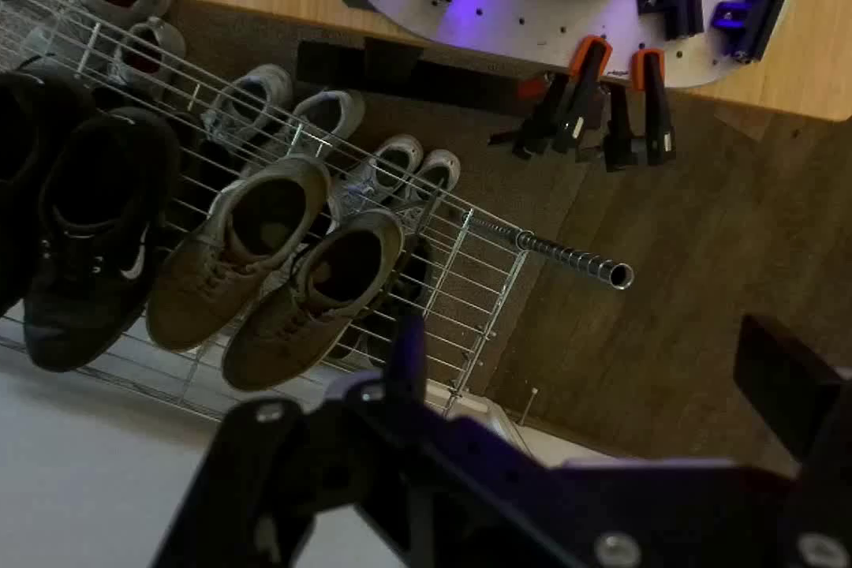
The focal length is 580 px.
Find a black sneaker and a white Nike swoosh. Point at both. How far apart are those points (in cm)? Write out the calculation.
Black sneaker: pixel (114, 174), depth ≈ 61.1 cm
White Nike swoosh: pixel (132, 273), depth ≈ 65.9 cm
Offset in the image plane ≈ 10.4 cm
Depth offset = 65.9 - 61.1 = 4.8 cm
Distance = √(offset in the image plane² + depth offset²) = √(10.4² + 4.8²) = 11.5 cm
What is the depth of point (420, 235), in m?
1.256
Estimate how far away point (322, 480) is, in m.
0.112
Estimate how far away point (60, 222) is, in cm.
58.7
